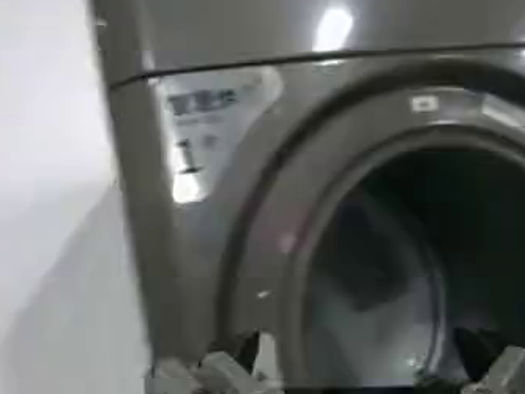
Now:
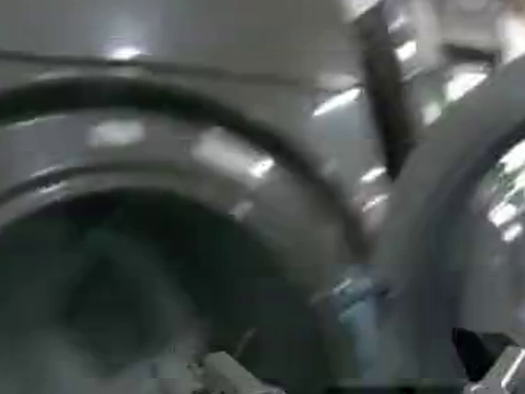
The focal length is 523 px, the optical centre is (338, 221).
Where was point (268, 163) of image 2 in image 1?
out of view
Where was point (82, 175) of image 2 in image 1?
[402, 138]
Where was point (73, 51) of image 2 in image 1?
[387, 48]
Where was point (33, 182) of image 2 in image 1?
[372, 147]
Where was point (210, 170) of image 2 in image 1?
[489, 130]
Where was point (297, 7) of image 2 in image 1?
out of view
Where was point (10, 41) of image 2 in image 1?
[349, 49]
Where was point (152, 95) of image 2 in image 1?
[443, 74]
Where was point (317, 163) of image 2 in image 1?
out of view
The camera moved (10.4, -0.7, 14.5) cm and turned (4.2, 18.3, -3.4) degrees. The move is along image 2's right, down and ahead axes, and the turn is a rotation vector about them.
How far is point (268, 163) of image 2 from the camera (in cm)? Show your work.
Match in image 1: out of view, so can't triangulate
Estimated depth ≈ 53.7 cm
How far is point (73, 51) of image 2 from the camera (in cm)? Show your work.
Match in image 1: (387, 48)
Lens distortion: small
With the camera's turn undone = (387, 48) rotated by (-4.2, -18.3, 3.4) degrees = (228, 85)
Disparity in x = 228 - 73 = 155 px
Pixels from centre = 228 - 338 = -110 px
Depth = (focal length · move right - pixels from centre · move ahead) / disparity = (523 · 10.4 - (-110) · 14.5) / 155 = (5439.2 - (-1595)) / 155 = 7034.2 / 155 = 45.4 cm
